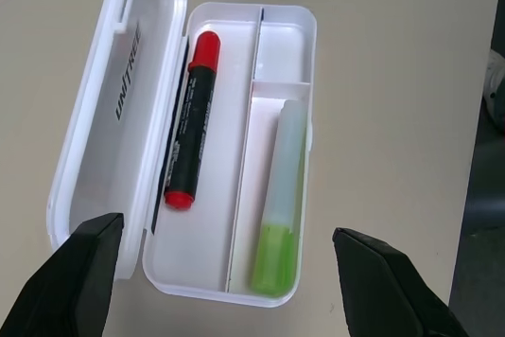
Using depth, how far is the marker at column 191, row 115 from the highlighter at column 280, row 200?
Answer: about 79 millimetres
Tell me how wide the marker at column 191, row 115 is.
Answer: about 18 millimetres
